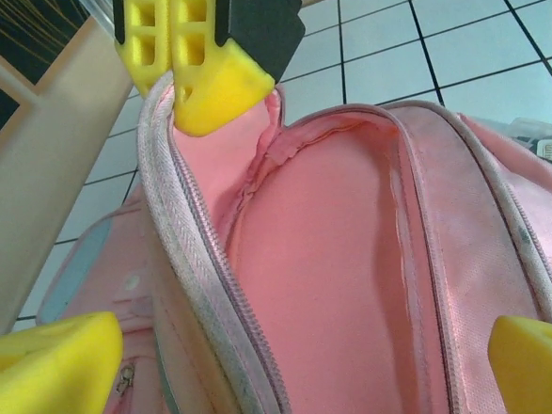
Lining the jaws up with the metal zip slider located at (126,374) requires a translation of 106mm left and 120mm down.
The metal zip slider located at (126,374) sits 221mm from the camera.
